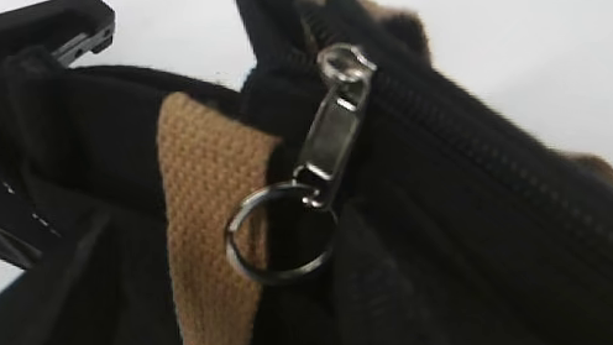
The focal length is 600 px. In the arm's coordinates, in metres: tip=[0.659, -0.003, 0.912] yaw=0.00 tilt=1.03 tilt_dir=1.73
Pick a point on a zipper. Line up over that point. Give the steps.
Zipper: pixel (326, 139)
Spot straight below the gripper: (230, 256)
Offset right in the image: about 0.023 m
Offset up in the image: about 0.010 m
Image right, in the arm's axes = (cos(yaw), sin(yaw)) = (cos(0.00), sin(0.00)) = (1.000, 0.000)
Image up, in the arm's axes = (-sin(yaw), cos(yaw)) = (0.000, 1.000)
Move = offset right * image right + offset up * image up = 0.023 * (1.000, 0.000) + 0.010 * (0.000, 1.000) = (0.023, 0.010) m
Target = tip + move = (0.659, -0.003) + (0.023, 0.010) = (0.682, 0.007) m
Distance to move = sqrt(0.023^2 + 0.010^2) = 0.025 m
Lined up before moving (within 0.02 m)? 0.025 >= 0.02, so no
